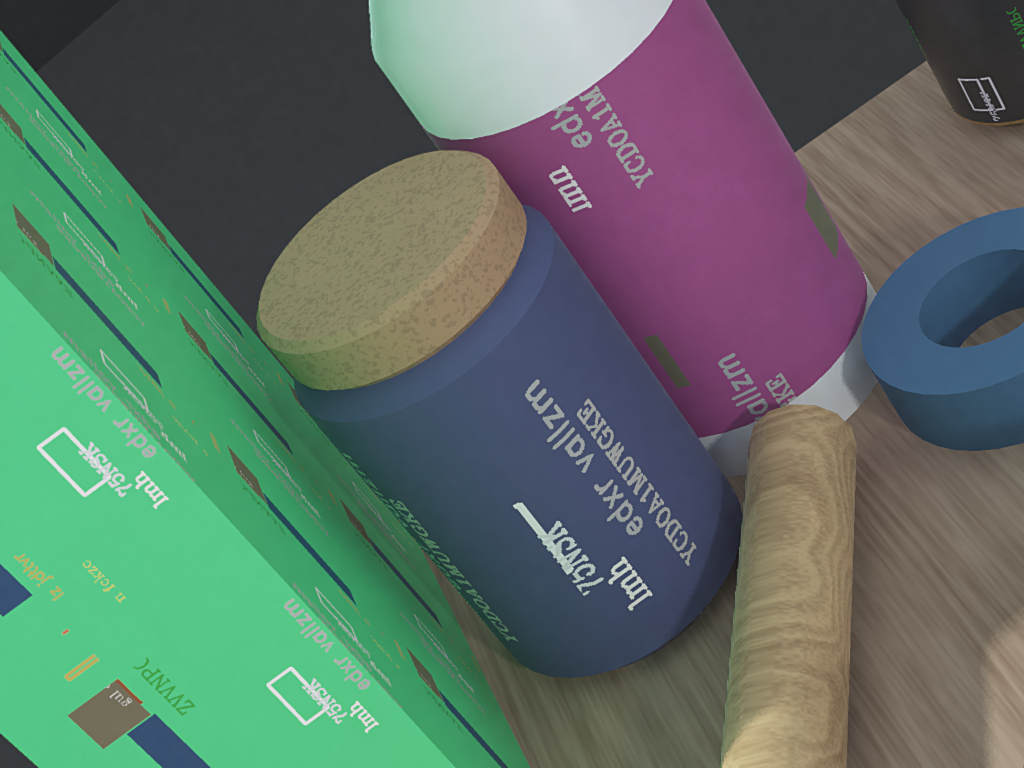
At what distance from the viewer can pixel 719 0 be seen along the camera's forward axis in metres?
2.03

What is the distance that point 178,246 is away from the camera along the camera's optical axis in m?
0.49

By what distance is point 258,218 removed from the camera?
7.421 ft

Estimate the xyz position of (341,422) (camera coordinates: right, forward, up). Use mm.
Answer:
(-36, 406, -8)

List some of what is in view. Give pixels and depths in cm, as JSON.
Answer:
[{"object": "jar", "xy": [502, 414], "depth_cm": 40.1}]

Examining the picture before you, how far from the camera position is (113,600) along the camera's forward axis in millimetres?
321

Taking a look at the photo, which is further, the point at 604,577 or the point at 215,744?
the point at 604,577

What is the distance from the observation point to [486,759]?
396mm

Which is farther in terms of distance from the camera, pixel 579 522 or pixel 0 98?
pixel 579 522

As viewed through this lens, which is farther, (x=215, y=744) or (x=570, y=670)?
(x=570, y=670)

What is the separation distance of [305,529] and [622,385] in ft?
0.27

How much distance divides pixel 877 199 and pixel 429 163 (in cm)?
16.0

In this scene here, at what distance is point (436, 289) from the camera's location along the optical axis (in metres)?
0.39

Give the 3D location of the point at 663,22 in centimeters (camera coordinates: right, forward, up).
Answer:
(3.3, 41.7, 7.8)

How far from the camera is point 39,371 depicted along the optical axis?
29.9cm

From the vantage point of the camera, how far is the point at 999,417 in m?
0.43

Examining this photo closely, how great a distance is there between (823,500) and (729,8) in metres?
1.64

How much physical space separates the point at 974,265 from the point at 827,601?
10.3cm
